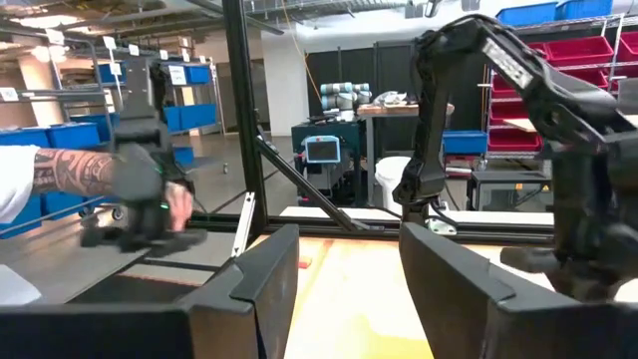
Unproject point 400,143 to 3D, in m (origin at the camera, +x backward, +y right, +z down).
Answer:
(-3.314, 0.823, -0.388)

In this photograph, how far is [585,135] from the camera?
1.131 ft

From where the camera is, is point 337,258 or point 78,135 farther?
point 78,135

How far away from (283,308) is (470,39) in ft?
1.651

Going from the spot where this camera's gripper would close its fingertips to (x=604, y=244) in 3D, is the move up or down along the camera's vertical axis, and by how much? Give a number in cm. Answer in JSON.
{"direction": "down", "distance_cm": 5.0}

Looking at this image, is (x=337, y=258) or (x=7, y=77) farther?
(x=7, y=77)

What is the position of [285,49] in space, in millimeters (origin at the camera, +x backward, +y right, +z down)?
(-5273, -571, -2160)

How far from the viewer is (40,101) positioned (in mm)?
2633

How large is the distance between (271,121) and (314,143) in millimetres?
3157

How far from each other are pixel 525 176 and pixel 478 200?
1.200 feet

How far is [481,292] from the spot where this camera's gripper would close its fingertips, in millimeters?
52

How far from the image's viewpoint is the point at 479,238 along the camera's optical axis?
64.8 cm

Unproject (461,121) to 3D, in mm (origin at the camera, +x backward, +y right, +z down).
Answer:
(-3787, 1663, -705)

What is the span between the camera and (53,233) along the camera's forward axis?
3008mm

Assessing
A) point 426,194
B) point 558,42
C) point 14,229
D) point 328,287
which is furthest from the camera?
point 558,42

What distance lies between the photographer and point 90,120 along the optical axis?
305.3 centimetres

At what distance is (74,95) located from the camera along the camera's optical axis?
117.02 inches

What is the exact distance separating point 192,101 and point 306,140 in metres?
2.110

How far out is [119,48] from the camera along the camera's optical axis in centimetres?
310.3

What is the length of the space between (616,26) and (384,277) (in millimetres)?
4541

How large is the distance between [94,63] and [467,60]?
3663mm

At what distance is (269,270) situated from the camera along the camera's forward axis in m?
0.070

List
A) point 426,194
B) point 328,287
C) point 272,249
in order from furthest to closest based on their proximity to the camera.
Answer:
point 426,194 → point 328,287 → point 272,249

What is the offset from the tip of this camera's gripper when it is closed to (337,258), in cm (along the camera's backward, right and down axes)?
(-52.8, 2.3, 13.6)

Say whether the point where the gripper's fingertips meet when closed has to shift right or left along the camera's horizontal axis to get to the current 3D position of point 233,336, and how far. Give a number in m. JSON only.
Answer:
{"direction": "left", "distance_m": 0.024}

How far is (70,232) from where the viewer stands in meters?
3.009

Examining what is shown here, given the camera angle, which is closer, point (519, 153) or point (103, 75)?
point (103, 75)
